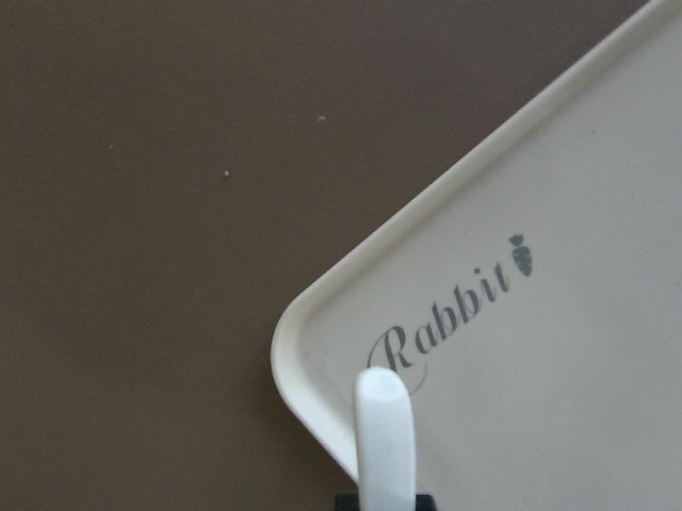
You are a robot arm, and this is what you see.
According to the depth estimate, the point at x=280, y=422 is 8.6 in from the camera.
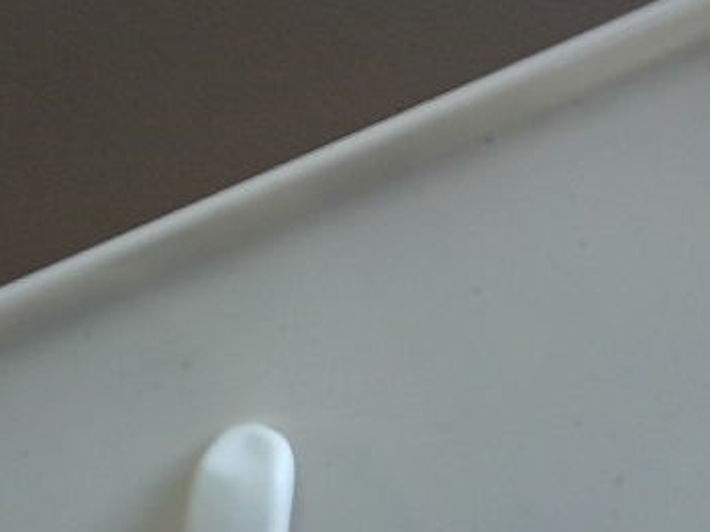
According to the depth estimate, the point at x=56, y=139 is 6.2 in from the camera.
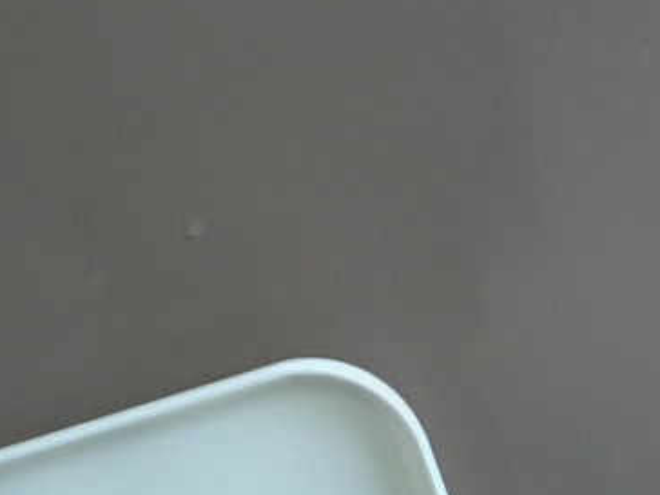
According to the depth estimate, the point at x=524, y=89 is 9.1 in from the camera.
